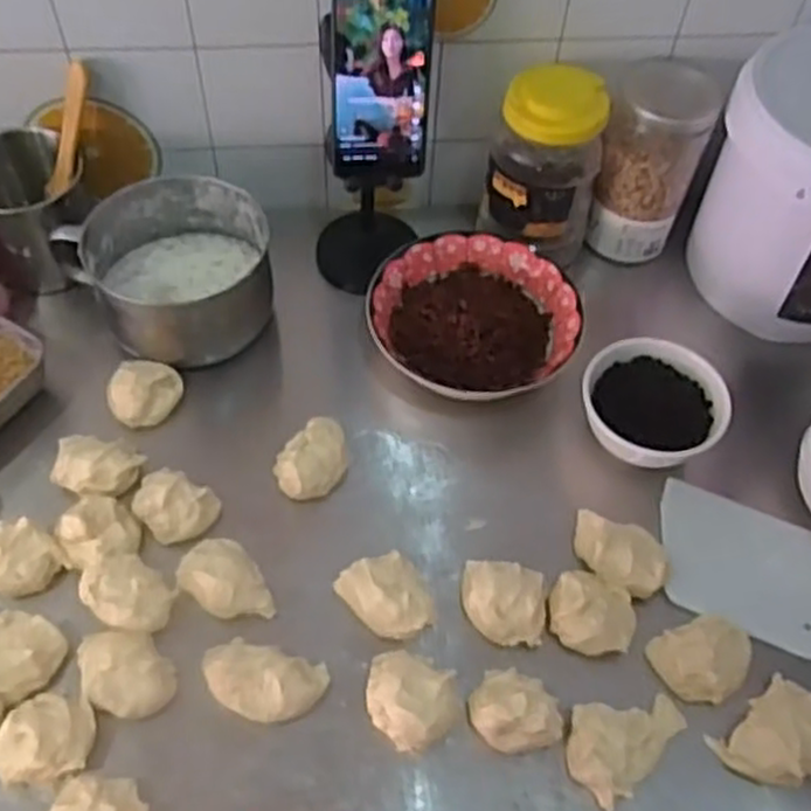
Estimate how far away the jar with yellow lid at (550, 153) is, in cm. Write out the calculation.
Edges: (581, 67), (539, 252)
Physical size ≈ 16.6 cm
Size in the image = √((581 - 539)² + (252 - 67)²) = 190 px
Focal length ≈ 870 px
Distance = focal length × physical size / size in the image = 870 × 16.6 / 190 = 76.0 cm
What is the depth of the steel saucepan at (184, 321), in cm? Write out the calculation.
Edges: (49, 239), (270, 239)
Physical size ≈ 18.4 cm
Size in the image = 270 - 49 = 221 px
Distance = focal length × physical size / size in the image = 870 × 18.4 / 221 = 72.4 cm
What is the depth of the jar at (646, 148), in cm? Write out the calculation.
Edges: (683, 62), (601, 257)
Physical size ≈ 18.9 cm
Size in the image = √((683 - 601)² + (257 - 62)²) = 212 px
Distance = focal length × physical size / size in the image = 870 × 18.9 / 212 = 77.6 cm
